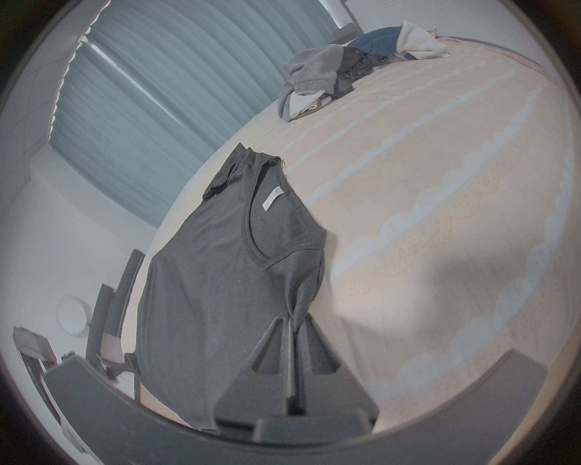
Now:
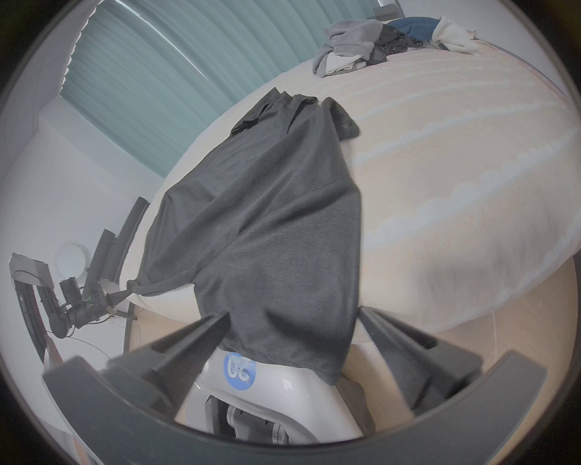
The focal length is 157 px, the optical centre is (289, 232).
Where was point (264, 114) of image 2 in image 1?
[231, 177]
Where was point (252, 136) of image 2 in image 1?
[220, 207]
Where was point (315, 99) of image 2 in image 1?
[277, 159]
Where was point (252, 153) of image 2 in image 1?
[218, 236]
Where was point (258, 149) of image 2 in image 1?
[224, 231]
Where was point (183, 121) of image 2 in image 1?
[169, 172]
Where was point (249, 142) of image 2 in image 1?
[217, 217]
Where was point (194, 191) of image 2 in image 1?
[173, 271]
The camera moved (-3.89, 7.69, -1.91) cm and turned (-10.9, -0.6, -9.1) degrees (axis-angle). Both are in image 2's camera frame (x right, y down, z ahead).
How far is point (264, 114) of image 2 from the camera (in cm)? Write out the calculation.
Match in image 1: (231, 177)
Lens distortion: too large to triangulate
Depth: about 30.5 cm
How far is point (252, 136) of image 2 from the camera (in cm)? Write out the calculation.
Match in image 1: (220, 207)
Lens distortion: too large to triangulate
Depth: about 28.8 cm
